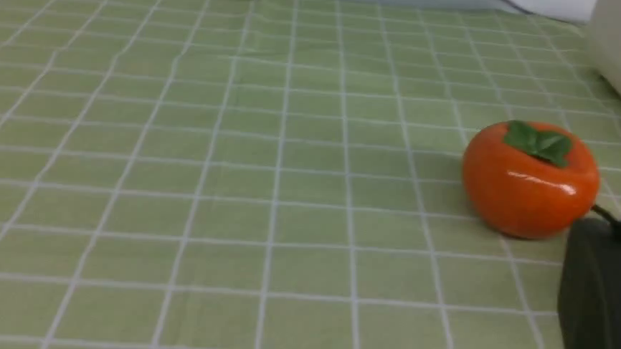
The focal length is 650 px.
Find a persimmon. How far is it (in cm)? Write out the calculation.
Location: (531, 175)
Endpoints: (462, 179), (599, 179)
Size in pixels = 599 - 462 = 137 px
Real size ≈ 7.6 cm
Distance from the camera = focal length · real size / size in pixels = 650 · 7.6 / 137 = 36.1 cm
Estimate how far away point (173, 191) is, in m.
0.383
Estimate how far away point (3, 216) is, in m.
0.345
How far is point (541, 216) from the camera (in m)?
0.361
